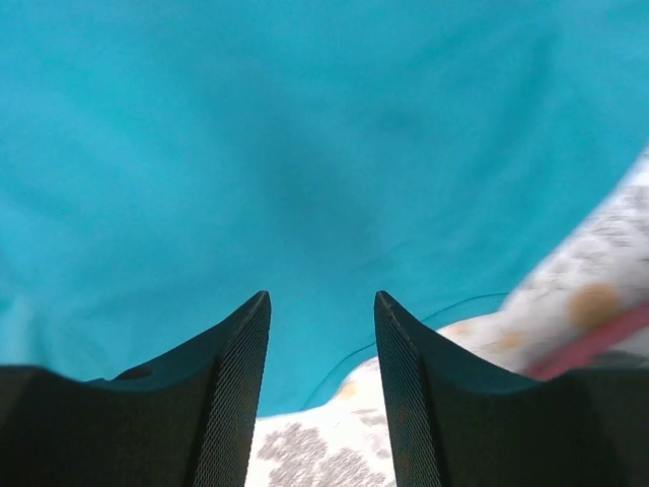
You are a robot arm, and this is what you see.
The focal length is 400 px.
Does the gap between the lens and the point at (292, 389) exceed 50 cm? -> no
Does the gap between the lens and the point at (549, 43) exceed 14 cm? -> yes
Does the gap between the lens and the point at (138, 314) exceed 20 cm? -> yes
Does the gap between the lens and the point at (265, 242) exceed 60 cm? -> no
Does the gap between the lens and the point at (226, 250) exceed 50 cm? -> no
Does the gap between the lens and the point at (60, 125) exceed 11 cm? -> yes
